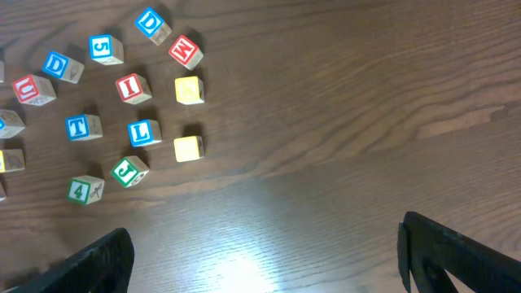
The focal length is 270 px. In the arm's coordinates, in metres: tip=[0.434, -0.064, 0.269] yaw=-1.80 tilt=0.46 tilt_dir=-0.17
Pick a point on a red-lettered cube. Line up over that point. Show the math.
Red-lettered cube: at (33, 89)
Spot straight below the gripper: (265, 176)
Offset right in the picture ≈ -0.313 m
Offset up in the picture ≈ 0.117 m
Picture right, in the arm's axes = (cos(yaw), sin(yaw)) = (cos(-1.80), sin(-1.80)) = (-0.227, -0.974)
Picture up, in the arm's axes = (-sin(yaw), cos(yaw)) = (0.974, -0.227)
Move = offset right × picture right + offset up × picture up = -0.313 × (-0.227, -0.974) + 0.117 × (0.974, -0.227) = (0.185, 0.278) m
New position = tip + move = (0.434, -0.064) + (0.185, 0.278) = (0.619, 0.214) m
Distance to move = √(0.185² + 0.278²) = 0.334 m
Lined up before moving (within 0.02 m)? 0.334 ≥ 0.02, so no
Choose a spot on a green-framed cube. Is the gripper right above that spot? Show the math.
Green-framed cube: at (131, 170)
Spot straight below the gripper: (265, 176)
Offset right in the picture ≈ -0.177 m
Offset up in the picture ≈ 0.008 m
Picture right, in the arm's axes = (cos(yaw), sin(yaw)) = (cos(-1.80), sin(-1.80)) = (-0.227, -0.974)
Picture up, in the arm's axes = (-sin(yaw), cos(yaw)) = (0.974, -0.227)
Move = offset right × picture right + offset up × picture up = -0.177 × (-0.227, -0.974) + 0.008 × (0.974, -0.227) = (0.048, 0.171) m
New position = tip + move = (0.434, -0.064) + (0.048, 0.171) = (0.482, 0.107) m
Distance to move = √(0.048² + 0.171²) = 0.178 m
Lined up (within 0.02 m)? 0.178 ≥ 0.02, so no
